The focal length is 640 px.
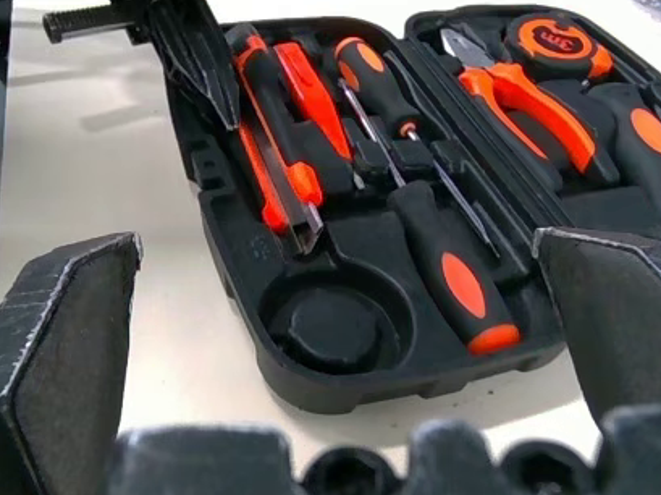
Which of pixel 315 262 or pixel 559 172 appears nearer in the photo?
pixel 315 262

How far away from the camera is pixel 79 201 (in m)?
0.288

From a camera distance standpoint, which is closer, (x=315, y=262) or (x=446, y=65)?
(x=315, y=262)

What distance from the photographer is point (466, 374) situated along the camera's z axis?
0.229 m

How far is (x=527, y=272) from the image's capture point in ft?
0.892

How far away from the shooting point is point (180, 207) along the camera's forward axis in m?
0.293

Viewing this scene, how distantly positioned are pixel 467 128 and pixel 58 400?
0.284 m

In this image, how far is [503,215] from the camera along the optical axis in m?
0.288

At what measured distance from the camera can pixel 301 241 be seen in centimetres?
26.2

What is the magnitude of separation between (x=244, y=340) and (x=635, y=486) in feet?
0.694

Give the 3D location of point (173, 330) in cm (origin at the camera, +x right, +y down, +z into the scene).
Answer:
(-6.1, 3.2, 24.9)

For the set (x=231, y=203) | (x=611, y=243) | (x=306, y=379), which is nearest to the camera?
(x=611, y=243)

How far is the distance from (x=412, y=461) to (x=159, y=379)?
199 millimetres

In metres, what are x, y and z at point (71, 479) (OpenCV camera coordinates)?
(-0.027, 0.024, 0.066)

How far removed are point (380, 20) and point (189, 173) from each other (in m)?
0.225

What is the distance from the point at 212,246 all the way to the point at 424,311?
8.8 centimetres

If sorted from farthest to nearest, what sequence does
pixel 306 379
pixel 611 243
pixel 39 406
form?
1. pixel 306 379
2. pixel 611 243
3. pixel 39 406

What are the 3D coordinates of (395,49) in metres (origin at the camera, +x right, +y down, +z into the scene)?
(0.037, -0.115, 0.372)

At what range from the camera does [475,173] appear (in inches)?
11.96

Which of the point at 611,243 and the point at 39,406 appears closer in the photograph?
the point at 39,406

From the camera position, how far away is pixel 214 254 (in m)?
0.261

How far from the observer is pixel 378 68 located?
35.3cm

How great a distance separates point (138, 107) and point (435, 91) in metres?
0.159
